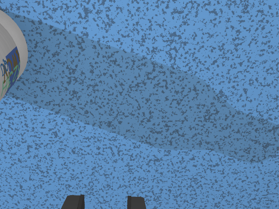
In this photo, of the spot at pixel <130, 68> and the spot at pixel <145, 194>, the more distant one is the spot at pixel <145, 194>.
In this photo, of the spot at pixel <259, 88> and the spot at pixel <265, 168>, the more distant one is the spot at pixel <265, 168>.
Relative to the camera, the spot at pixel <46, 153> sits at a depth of 22.4 centimetres.
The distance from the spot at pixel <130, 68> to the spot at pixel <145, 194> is 10.5 centimetres.
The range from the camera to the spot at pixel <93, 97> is 20.4 centimetres.
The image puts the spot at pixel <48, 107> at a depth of 20.7 centimetres.
